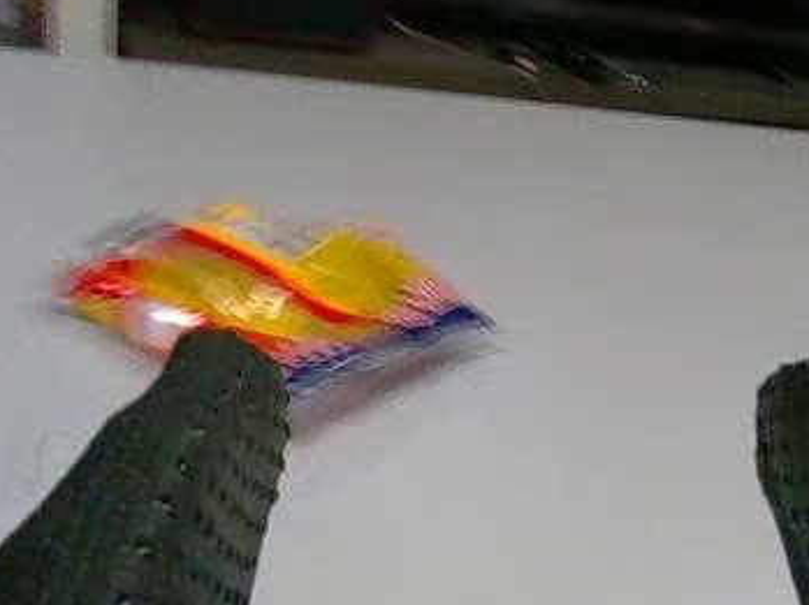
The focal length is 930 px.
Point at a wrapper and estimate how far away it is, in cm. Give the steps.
Pixel: (277, 288)
Edges: (77, 263), (449, 331)
Size in pixels = √((449 - 77)² + (331 - 263)²) = 378 px
Real size ≈ 12.9 cm
Depth = focal length × real size / size in pixels = 930 × 12.9 / 378 = 31.7 cm
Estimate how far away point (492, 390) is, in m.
0.315
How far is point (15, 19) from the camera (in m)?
1.010
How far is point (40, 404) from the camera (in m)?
0.261
